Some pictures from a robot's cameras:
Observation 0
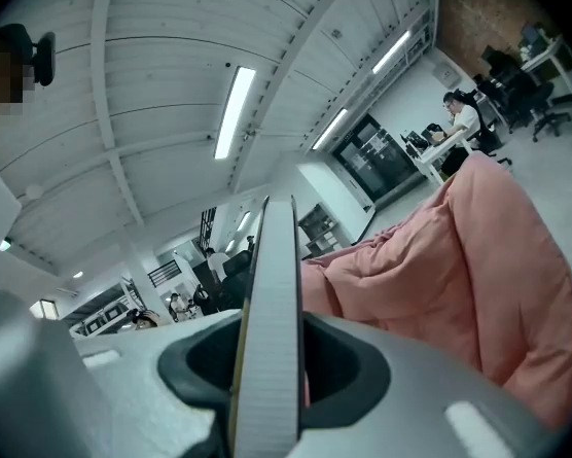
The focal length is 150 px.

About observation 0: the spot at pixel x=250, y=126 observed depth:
2.41 m.
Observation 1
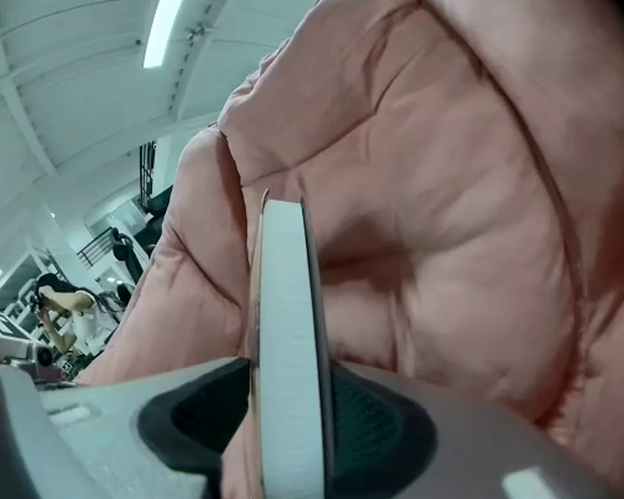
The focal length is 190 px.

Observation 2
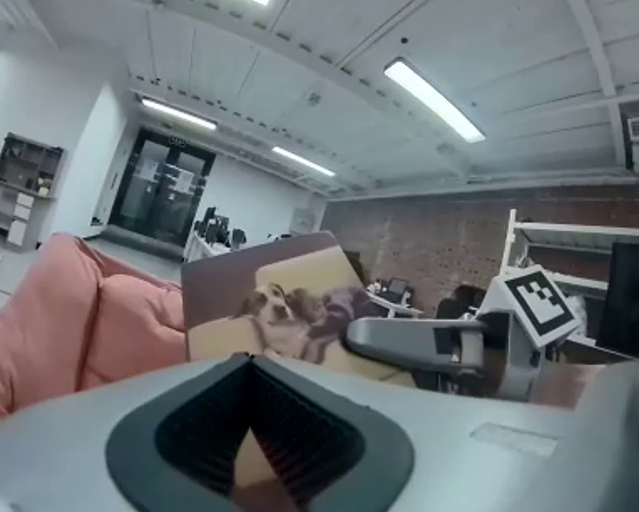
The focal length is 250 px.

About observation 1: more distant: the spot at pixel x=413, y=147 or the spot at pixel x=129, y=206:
The spot at pixel x=129, y=206.
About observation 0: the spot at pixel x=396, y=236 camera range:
0.33 m.
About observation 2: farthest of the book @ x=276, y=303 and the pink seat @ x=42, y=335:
The pink seat.
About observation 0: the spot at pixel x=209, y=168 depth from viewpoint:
2.64 m.
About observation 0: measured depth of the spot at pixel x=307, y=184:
3.72 m.
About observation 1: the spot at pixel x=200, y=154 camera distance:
0.29 m.
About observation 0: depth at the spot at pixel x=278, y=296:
0.08 m.
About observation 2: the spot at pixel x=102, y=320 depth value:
0.33 m.
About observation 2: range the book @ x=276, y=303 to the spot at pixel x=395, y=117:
3.28 m.
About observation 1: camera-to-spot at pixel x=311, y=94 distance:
0.17 m.
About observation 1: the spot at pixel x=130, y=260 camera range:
0.91 m.
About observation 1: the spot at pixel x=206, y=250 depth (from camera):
0.27 m.
